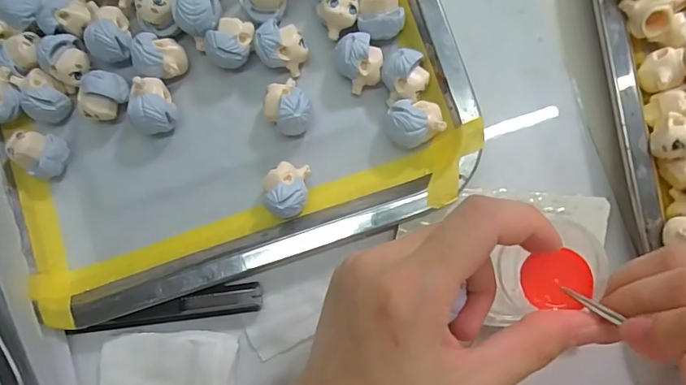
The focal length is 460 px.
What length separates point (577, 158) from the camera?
0.800 ft

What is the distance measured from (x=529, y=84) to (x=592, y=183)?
6.2 cm

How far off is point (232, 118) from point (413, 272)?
0.492ft

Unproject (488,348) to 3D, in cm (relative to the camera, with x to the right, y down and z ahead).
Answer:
(5.0, 5.4, 15.8)

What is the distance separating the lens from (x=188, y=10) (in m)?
0.231

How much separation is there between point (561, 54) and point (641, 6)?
0.040m

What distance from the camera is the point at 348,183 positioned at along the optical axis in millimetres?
247

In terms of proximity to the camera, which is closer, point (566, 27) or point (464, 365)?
point (464, 365)

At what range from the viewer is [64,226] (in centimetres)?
25.6

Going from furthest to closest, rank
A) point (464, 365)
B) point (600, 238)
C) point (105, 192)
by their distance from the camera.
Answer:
point (105, 192)
point (600, 238)
point (464, 365)

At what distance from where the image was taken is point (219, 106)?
0.830ft

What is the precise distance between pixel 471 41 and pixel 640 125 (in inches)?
3.76

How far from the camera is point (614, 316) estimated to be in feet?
0.512

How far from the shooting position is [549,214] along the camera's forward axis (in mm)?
234

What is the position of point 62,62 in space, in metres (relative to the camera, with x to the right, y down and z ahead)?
(-0.149, -0.069, 0.243)

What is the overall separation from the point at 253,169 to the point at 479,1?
157 millimetres

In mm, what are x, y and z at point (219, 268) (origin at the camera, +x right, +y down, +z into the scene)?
(-64, 39, 235)

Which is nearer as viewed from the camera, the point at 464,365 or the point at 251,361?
the point at 464,365

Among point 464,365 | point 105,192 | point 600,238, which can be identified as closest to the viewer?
point 464,365

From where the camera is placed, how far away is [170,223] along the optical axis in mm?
250

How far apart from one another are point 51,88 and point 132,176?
0.064 meters

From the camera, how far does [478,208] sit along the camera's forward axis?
5.91 inches

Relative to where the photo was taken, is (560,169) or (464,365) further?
(560,169)
